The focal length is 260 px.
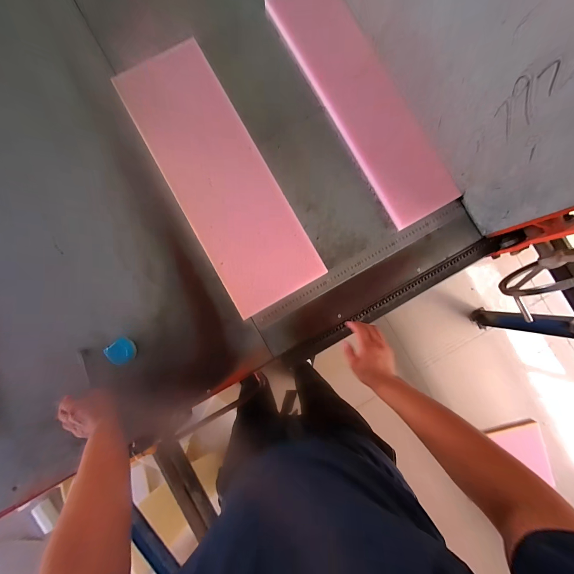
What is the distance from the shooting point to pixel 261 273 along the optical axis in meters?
0.625

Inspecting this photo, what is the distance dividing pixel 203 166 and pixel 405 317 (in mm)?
1174

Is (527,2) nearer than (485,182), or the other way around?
(527,2)

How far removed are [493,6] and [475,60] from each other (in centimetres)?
7.0

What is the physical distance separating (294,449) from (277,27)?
95.1 centimetres

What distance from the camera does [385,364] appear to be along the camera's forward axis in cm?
51.4

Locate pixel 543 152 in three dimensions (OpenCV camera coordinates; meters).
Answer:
(0.436, -0.228, 0.437)

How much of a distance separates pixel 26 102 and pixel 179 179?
56.7 centimetres

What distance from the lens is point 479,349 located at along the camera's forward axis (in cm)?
150.9

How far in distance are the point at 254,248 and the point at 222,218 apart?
0.357ft

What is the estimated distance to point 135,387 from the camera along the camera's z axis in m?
0.616

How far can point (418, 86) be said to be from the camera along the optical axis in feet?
1.971

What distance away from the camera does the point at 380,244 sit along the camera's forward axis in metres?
0.645

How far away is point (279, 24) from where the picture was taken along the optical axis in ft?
2.173

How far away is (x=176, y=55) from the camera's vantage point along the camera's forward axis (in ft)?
2.116

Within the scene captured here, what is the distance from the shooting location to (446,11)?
18.33 inches

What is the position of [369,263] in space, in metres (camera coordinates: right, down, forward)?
(0.207, -0.060, 0.643)

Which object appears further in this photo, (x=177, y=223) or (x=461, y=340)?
(x=461, y=340)

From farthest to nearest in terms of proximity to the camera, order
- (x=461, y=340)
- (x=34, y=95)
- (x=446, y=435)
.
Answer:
1. (x=461, y=340)
2. (x=34, y=95)
3. (x=446, y=435)

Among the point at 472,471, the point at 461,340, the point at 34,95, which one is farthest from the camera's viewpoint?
the point at 461,340

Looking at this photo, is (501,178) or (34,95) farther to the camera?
(34,95)

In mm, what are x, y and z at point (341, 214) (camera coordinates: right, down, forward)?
(137, -183, 649)

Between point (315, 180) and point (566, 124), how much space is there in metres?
0.436
